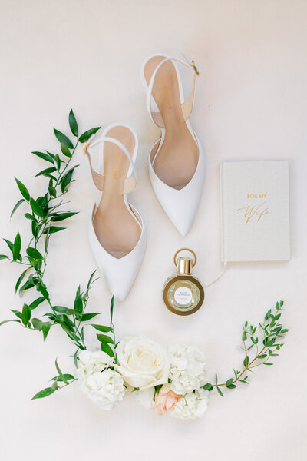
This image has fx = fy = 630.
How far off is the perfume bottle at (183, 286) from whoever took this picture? About 89.8 cm.
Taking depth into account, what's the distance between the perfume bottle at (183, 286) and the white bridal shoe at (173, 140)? About 21.3 cm.
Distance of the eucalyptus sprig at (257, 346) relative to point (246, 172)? About 25.4 cm.
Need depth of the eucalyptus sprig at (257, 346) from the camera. About 91.8 cm.
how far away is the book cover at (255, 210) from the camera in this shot About 91.4 cm.
